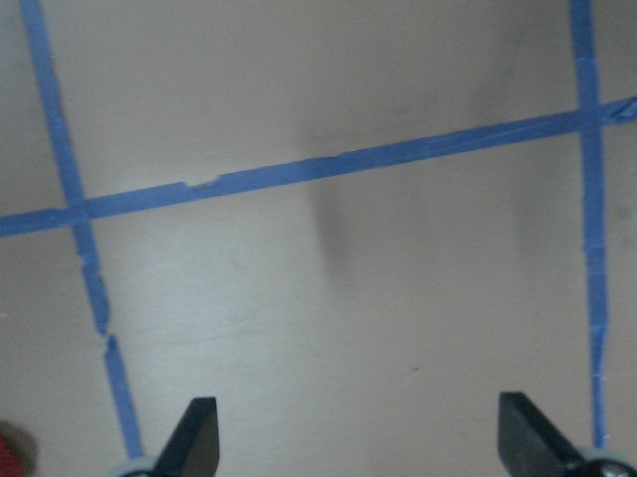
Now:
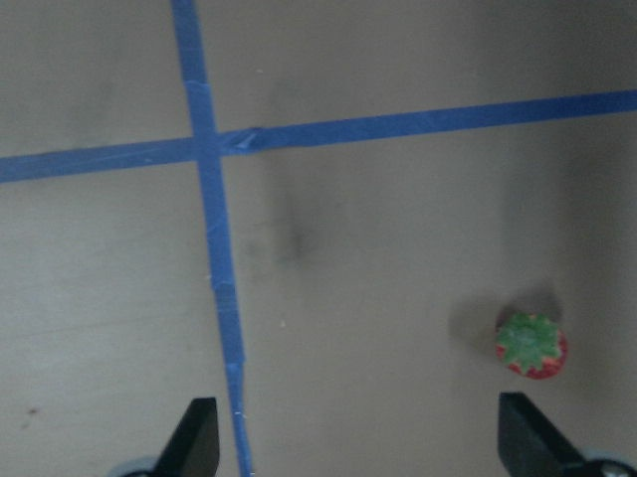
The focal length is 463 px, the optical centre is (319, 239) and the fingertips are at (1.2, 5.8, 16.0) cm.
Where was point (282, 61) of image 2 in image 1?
out of view
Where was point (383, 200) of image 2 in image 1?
out of view
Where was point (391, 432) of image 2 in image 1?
out of view
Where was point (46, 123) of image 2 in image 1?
[454, 108]
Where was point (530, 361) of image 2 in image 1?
out of view
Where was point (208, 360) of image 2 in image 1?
[574, 322]
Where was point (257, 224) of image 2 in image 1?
[629, 189]
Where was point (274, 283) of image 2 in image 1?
out of view
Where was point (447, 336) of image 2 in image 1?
out of view
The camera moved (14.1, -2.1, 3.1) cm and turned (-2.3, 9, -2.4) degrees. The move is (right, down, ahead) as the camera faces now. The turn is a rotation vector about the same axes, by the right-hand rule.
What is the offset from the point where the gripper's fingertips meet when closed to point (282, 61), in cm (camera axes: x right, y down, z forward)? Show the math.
Same point in image 1: out of view, so can't triangulate
Depth ≈ 19.5 cm
Right of the camera = (x − centre x) × depth / focal length = (282 − 319) × 19.5 / 463 = -1.6 cm
Down from the camera = (y − centre y) × depth / focal length = (61 − 239) × 19.5 / 463 = -7.5 cm
From the fingertips = (right, down, depth) − fingertips = (-1.6, -7.5, 19.5) − (1.2, 5.8, 16.0) = (-2.8, -13.3, 3.5) cm
Between the fingers? no
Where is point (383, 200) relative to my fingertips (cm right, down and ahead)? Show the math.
Same point in image 1: out of view, so can't triangulate
Depth ≈ 21.5 cm
Right of the camera = (x − centre x) × depth / focal length = (383 − 319) × 21.5 / 463 = 3.0 cm
Down from the camera = (y − centre y) × depth / focal length = (200 − 239) × 21.5 / 463 = -1.8 cm
From the fingertips = (right, down, depth) − fingertips = (3.0, -1.8, 21.5) − (1.2, 5.8, 16.0) = (1.8, -7.6, 5.5) cm
Between the fingers? no
